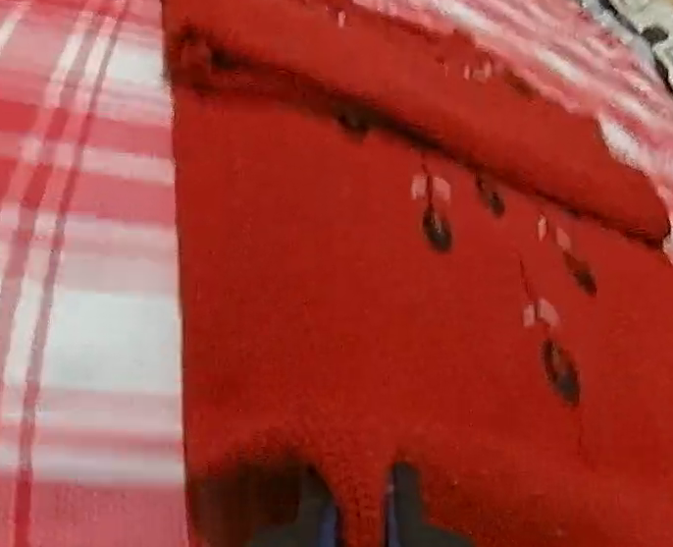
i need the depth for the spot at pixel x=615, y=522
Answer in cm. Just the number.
19.1
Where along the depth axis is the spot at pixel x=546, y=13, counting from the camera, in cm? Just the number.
102.9
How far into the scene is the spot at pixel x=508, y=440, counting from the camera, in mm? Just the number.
202
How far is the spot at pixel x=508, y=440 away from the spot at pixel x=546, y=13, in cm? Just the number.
105.7
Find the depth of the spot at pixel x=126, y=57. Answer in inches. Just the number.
11.2
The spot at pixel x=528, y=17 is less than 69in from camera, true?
Yes
